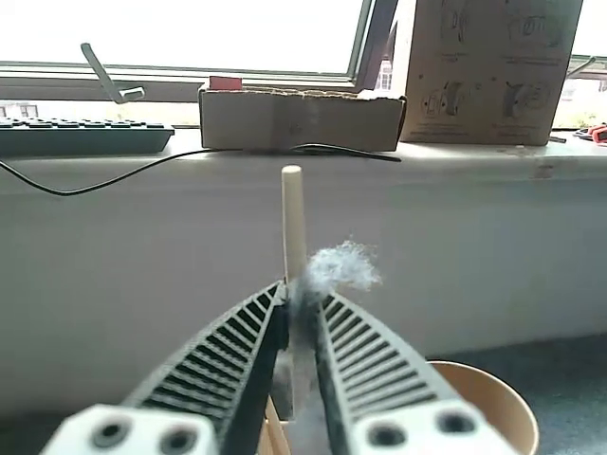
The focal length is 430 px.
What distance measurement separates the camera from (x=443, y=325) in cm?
53.0

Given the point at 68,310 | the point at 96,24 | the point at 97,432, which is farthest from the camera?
the point at 96,24

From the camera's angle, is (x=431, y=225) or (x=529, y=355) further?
(x=529, y=355)

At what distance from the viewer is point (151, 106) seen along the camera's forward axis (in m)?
0.68

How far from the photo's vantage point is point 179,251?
1.337 ft

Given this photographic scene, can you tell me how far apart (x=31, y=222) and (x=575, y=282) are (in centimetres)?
61.5

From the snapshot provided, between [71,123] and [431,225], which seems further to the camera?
[431,225]

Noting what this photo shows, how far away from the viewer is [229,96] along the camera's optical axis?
1.151 feet

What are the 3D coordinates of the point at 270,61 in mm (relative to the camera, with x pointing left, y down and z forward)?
(55, -279, 719)

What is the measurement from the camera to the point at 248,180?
1.249 ft

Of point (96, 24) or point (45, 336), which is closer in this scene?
point (45, 336)

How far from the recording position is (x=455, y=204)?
0.46 meters

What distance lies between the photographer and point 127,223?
15.07 inches

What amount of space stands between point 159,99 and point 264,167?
394mm

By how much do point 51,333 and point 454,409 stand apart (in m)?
0.43

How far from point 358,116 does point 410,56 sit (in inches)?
4.87

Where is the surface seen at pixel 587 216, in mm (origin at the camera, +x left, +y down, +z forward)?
(-338, -13, 512)

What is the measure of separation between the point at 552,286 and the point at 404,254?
22.2 cm

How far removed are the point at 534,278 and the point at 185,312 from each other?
418mm

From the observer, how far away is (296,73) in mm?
731

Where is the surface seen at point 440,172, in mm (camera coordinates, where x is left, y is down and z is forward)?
(-134, -53, 420)

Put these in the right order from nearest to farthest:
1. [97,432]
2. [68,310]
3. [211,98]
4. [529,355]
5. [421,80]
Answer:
[97,432] → [211,98] → [68,310] → [421,80] → [529,355]

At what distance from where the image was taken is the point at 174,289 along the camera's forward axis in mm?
424
